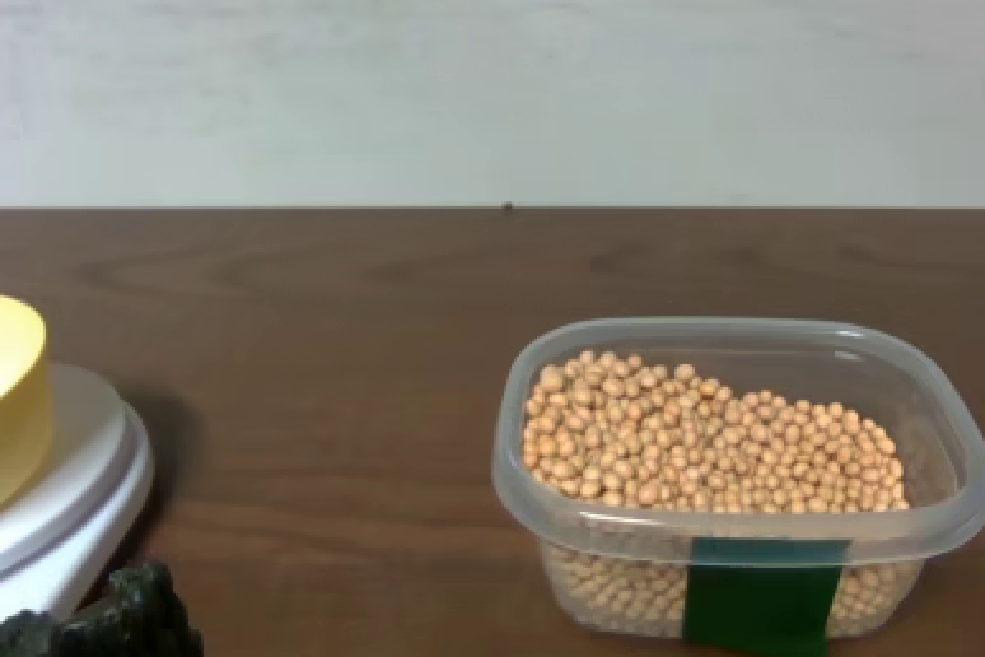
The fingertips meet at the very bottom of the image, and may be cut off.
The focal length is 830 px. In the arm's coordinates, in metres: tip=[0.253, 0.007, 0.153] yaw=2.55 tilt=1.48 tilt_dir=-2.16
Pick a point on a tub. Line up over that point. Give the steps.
Tub: pixel (894, 530)
Spot straight below the gripper: below the image
Offset right in the image ≈ 0.088 m
Offset up in the image ≈ 0.115 m
Image right, in the arm's axes = (cos(yaw), sin(yaw)) = (cos(2.55), sin(2.55)) = (-0.830, 0.558)
Image up, in the arm's axes = (-sin(yaw), cos(yaw)) = (-0.558, -0.830)
Move = offset right × image right + offset up × image up = 0.088 × (-0.830, 0.558) + 0.115 × (-0.558, -0.830) = (-0.137, -0.046) m
Target = tip + move = (0.253, 0.007) + (-0.137, -0.046) = (0.116, -0.039) m
Distance to move = √((-0.137)² + (-0.046)²) = 0.145 m
Lined up to begin with (within 0.02 m)? 0.145 ≥ 0.02, so no
